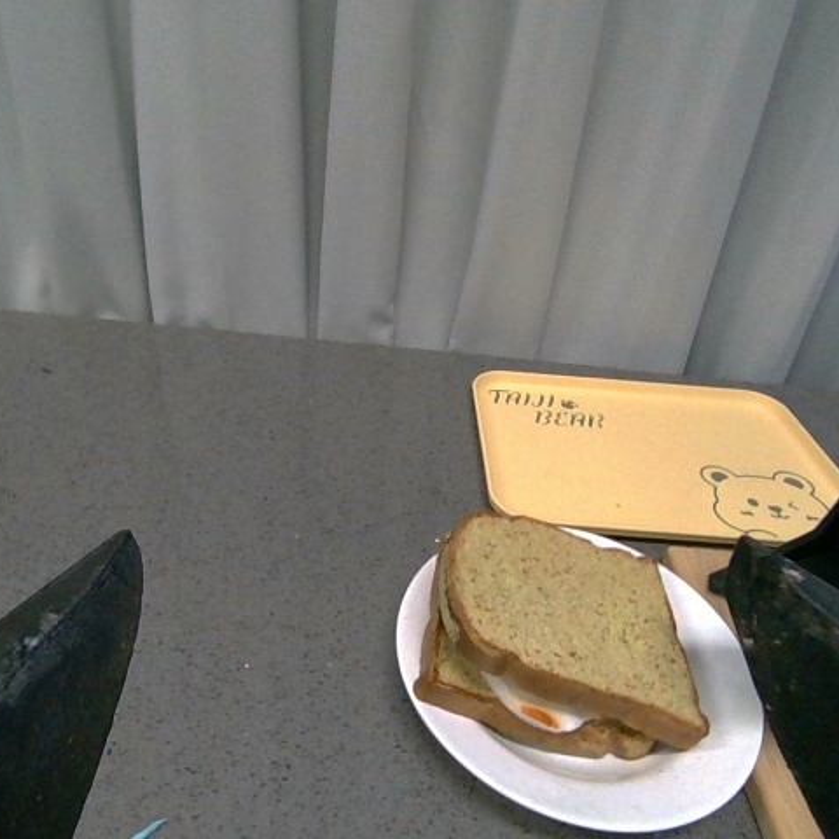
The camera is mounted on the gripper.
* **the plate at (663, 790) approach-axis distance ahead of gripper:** 125 mm
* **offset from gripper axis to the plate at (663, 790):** Right by 136 mm / down by 255 mm
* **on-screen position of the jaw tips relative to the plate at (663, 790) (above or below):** Above
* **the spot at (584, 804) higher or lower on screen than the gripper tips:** Lower
